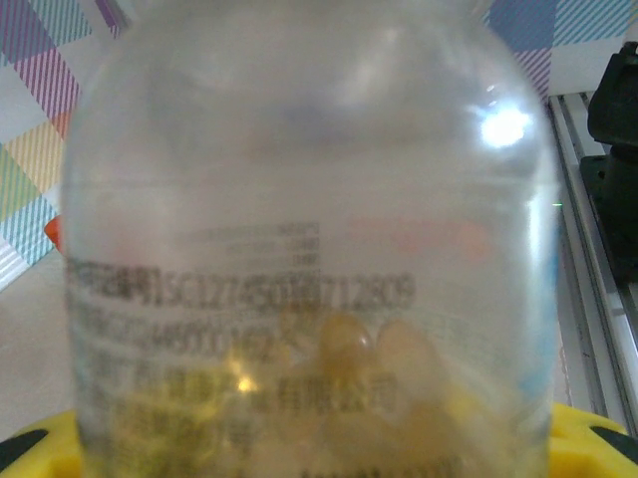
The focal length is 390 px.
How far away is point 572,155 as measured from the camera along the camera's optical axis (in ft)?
1.595

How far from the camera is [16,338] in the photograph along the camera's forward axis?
0.473m

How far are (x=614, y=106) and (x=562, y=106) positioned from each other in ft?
1.084

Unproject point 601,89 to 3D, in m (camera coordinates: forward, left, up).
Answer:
(0.319, -0.238, 0.125)

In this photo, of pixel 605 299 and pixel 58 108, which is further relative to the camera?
pixel 58 108

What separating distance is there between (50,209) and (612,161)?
0.764 metres

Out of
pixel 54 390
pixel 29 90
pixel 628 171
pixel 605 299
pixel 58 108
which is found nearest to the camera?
pixel 605 299

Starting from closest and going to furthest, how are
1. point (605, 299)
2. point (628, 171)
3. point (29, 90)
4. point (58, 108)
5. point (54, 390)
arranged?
point (605, 299) < point (628, 171) < point (54, 390) < point (29, 90) < point (58, 108)

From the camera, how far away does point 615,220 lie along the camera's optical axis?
1.218 feet

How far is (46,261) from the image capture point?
0.608 metres

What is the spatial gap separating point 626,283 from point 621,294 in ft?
0.047

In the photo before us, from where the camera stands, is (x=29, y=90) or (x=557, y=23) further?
(x=29, y=90)

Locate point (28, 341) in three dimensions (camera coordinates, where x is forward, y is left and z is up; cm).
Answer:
(46.1, 33.9, -12.0)

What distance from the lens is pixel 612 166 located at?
361mm

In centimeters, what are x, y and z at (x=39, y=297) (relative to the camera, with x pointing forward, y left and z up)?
(53.1, 37.6, -7.8)

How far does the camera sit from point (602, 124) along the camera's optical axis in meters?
0.326

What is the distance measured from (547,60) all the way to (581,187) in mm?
277

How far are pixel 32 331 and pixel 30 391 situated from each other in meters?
0.106

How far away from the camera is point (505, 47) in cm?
59.8

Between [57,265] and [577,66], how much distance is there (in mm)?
846

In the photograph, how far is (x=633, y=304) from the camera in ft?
1.021

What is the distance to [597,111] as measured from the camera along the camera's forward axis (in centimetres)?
32.5

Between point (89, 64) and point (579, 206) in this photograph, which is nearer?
point (579, 206)
